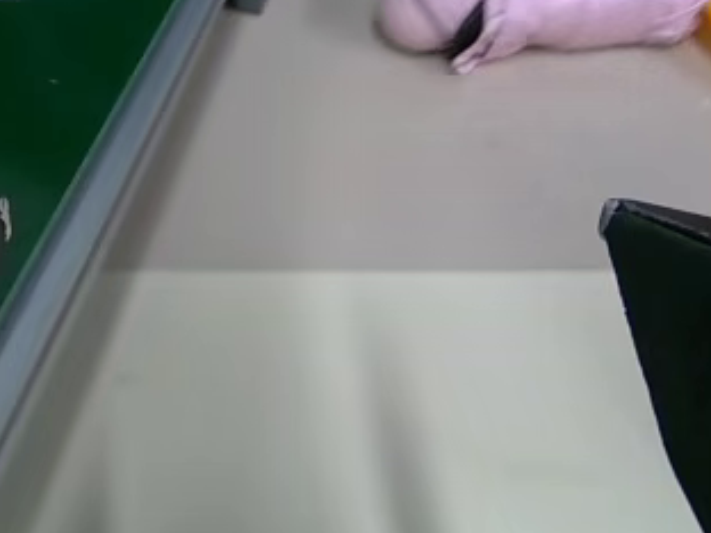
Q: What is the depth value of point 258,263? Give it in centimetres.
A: 30.6
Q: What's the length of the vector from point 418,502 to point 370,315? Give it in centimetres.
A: 6.7
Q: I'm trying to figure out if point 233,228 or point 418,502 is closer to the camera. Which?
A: point 418,502
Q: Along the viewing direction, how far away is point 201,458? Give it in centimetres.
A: 25.0
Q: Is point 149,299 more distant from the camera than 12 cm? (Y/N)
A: Y
